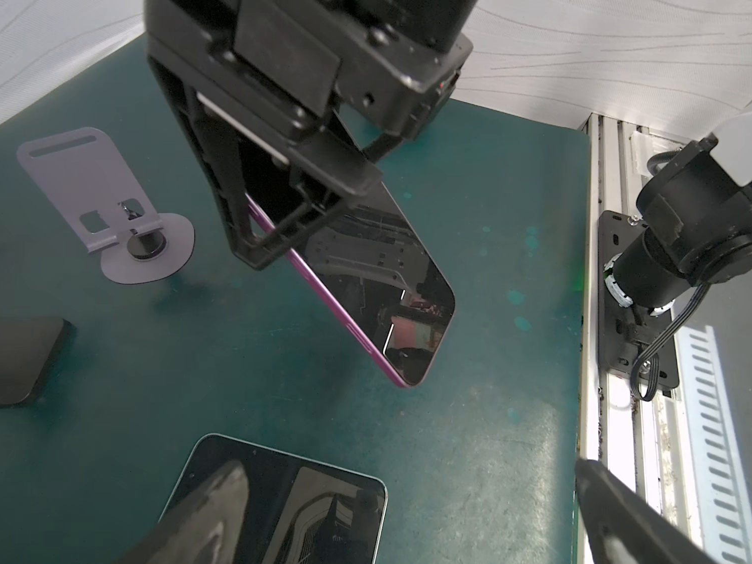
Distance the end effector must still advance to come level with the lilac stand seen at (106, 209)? about 8.6 in
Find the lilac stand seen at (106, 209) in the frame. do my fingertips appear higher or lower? lower
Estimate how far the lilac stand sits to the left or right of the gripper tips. 9.8 in to the left
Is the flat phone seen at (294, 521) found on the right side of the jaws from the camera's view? nope
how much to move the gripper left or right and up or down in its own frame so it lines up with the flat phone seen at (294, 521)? 3.1 in to the left, 6.0 in down
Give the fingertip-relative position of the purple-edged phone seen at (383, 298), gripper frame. 0.5 in to the left, 0.3 in up, 3.6 in forward
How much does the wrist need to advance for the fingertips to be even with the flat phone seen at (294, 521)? about 3.2 in
